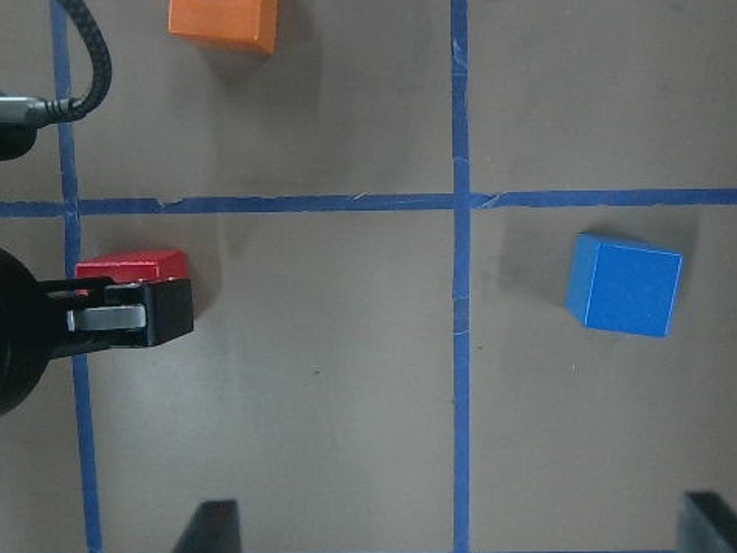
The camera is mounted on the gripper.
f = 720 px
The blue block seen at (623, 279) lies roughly 268 mm from the fingertips.
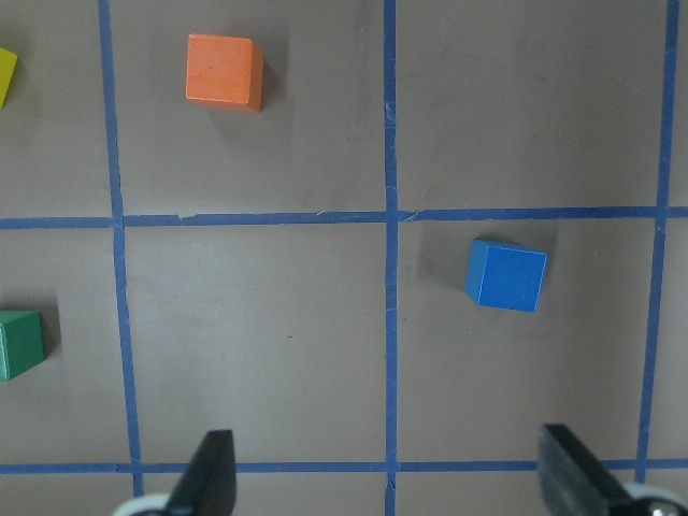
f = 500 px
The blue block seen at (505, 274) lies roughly 265 mm from the fingertips.
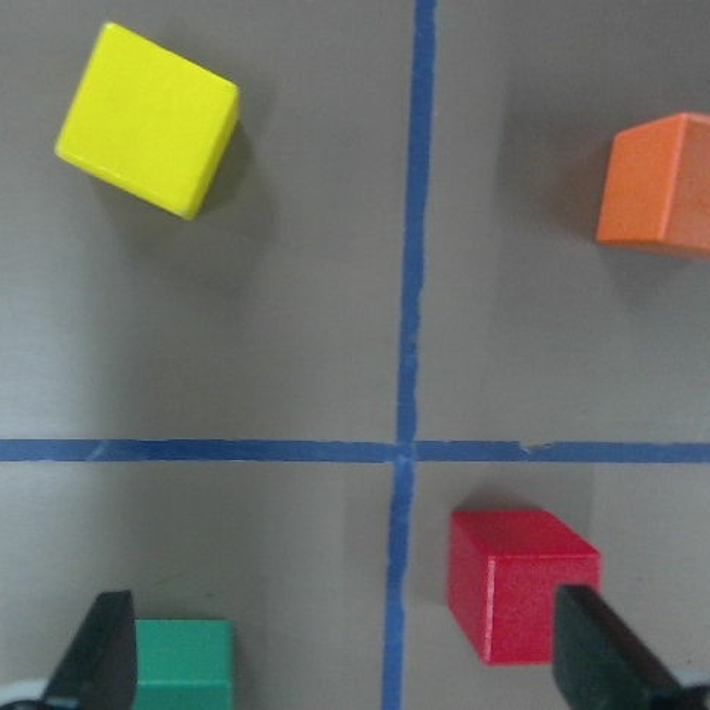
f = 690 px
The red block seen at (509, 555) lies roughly 143 mm from the fingertips.
